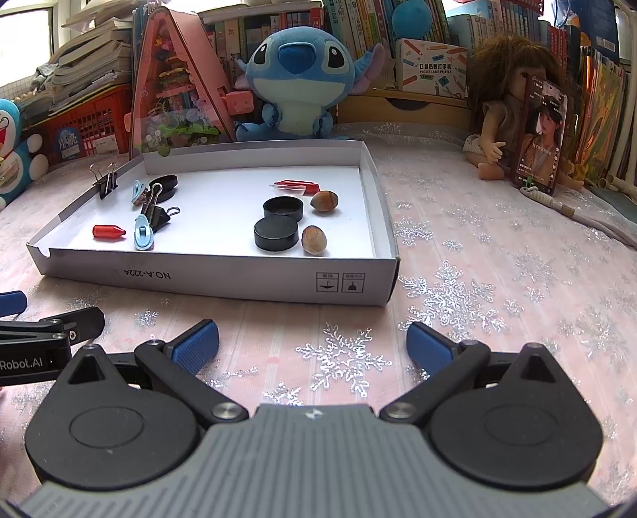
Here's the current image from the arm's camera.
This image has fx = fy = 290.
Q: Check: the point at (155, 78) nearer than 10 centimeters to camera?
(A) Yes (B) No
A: B
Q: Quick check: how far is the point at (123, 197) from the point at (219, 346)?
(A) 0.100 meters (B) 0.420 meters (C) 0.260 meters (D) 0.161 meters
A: C
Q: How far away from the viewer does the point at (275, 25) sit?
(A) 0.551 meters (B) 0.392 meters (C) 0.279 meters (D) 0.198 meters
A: B
